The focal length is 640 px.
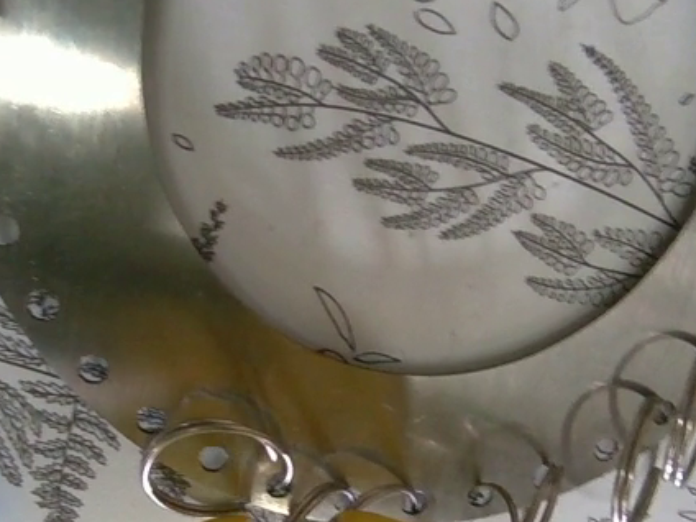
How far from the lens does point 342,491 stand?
0.103m

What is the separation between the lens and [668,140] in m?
0.105

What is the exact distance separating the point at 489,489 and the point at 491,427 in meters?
0.012

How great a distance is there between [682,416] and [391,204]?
6.5 cm

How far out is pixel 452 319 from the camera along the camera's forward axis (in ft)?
0.338

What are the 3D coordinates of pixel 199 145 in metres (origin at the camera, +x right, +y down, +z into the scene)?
(-0.021, -0.016, 0.091)

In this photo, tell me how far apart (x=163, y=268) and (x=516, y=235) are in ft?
0.177

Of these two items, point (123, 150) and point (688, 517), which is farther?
point (688, 517)

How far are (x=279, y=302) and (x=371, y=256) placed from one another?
0.016 metres

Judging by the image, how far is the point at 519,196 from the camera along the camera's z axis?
0.333 ft

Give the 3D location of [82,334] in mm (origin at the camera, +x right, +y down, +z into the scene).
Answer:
(-39, 11, 90)

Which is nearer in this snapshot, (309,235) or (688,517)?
(309,235)

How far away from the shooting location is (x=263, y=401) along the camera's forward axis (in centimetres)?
9.8

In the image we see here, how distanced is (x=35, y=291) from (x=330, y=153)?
47 mm

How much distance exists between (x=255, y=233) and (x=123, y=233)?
19 mm

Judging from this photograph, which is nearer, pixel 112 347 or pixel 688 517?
pixel 112 347

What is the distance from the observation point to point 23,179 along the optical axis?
8.5 centimetres

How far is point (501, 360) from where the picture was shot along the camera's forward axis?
0.106 m

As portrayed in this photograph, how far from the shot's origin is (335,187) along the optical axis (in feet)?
0.313

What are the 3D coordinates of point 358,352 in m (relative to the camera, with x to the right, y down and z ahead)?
(0.002, 0.014, 0.101)

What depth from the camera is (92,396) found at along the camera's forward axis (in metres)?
0.092
